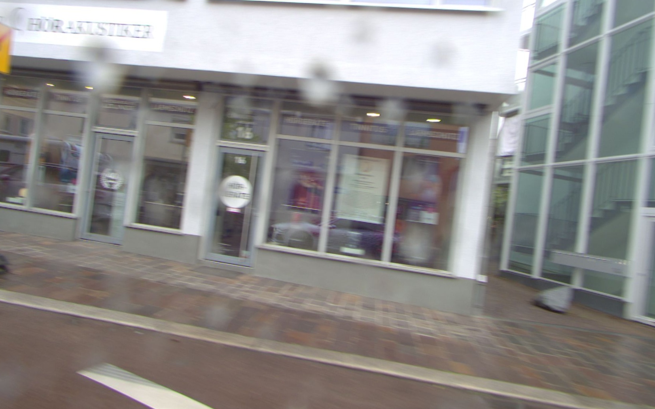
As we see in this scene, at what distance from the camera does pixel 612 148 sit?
39.7ft

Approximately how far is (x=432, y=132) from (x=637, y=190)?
250 inches

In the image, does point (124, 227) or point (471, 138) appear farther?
point (124, 227)

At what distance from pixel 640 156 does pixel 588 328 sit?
3.97 m

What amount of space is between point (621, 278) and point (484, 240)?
18.3ft

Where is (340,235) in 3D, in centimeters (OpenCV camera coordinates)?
(36, 82, 1079)

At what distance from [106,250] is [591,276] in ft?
38.6

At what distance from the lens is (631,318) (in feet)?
27.2

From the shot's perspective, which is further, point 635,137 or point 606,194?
point 606,194

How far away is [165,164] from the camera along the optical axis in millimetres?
14829

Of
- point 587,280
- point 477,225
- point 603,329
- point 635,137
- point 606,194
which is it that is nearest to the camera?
point 477,225

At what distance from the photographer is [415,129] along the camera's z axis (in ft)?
25.9

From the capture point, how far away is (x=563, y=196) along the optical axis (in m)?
13.0

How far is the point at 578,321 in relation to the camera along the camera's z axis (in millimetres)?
7671

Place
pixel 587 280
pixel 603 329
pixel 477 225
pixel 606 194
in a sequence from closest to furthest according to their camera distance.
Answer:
pixel 477 225
pixel 603 329
pixel 587 280
pixel 606 194

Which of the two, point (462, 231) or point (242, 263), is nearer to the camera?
point (462, 231)

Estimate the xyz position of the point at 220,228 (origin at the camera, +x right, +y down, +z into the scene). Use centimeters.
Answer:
(-234, 51, 842)

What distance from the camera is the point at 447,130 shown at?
6.97 meters

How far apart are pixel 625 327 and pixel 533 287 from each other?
120 inches

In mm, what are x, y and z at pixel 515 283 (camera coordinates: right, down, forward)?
(5255, 2127, 11202)

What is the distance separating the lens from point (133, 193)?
759 centimetres

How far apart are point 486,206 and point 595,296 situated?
4459 mm

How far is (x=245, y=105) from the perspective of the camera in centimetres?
837
